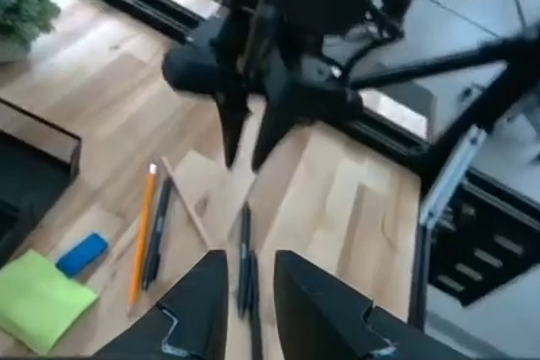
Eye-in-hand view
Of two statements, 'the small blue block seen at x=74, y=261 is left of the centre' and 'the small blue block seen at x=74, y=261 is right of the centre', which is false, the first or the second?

the second

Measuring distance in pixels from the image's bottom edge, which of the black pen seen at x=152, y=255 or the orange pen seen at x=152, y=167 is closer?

the black pen

